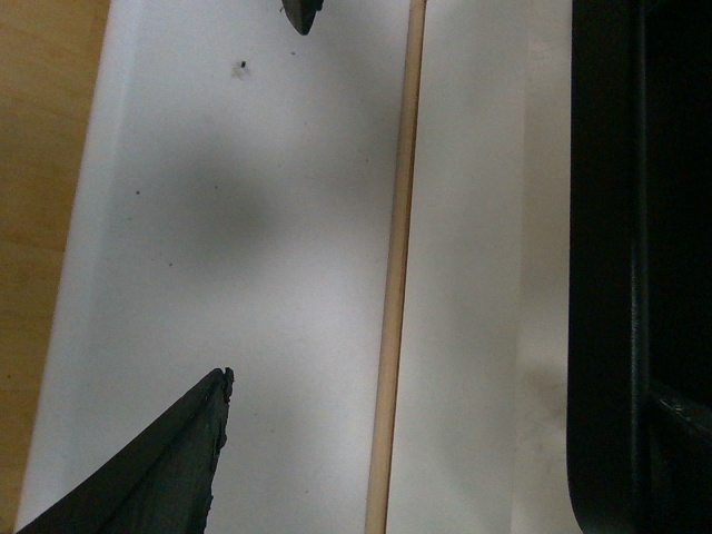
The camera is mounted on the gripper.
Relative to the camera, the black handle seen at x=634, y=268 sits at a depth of 81 mm.
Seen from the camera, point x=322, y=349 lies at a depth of 246 mm.
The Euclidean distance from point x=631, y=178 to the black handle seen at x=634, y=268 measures 17 mm.
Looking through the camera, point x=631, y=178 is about 82 mm away.
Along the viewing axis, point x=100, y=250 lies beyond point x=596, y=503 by 106 mm.
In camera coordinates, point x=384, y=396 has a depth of 265 mm.
